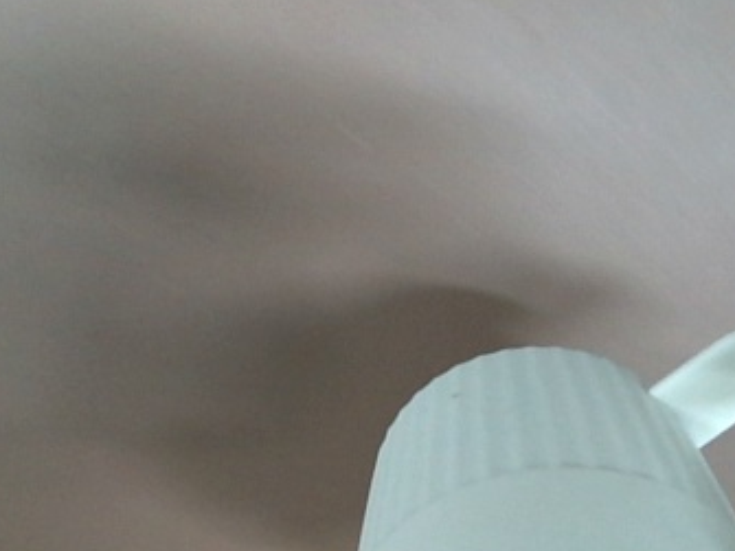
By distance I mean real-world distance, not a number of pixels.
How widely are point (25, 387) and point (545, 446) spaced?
193 mm

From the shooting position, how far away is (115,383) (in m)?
0.27

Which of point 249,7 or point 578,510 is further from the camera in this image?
point 249,7

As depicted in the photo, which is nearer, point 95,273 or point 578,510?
point 578,510

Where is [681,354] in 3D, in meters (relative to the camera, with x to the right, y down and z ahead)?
(0.095, 0.024, 0.251)

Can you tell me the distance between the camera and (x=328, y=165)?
251 mm

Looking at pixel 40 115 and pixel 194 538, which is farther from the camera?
pixel 194 538

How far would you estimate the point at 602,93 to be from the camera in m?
0.24

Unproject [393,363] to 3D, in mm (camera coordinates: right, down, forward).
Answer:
(8, 27, 260)

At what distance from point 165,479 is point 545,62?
173 mm

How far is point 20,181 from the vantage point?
0.26 m

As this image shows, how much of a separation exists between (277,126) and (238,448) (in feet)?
0.33

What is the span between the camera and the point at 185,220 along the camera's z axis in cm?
25.7

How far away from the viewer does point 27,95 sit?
0.26 meters

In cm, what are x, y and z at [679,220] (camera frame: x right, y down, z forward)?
(9.0, -1.6, 24.4)

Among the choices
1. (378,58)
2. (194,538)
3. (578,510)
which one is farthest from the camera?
(194,538)

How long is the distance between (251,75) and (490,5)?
2.72 inches

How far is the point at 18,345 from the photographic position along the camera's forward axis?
0.27m

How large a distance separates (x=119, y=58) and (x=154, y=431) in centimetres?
11.3

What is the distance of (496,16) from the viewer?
0.784 ft

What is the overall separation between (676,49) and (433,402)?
0.428 ft

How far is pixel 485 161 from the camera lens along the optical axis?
24.6cm

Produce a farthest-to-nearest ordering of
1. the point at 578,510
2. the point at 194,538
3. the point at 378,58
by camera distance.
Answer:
the point at 194,538 → the point at 378,58 → the point at 578,510
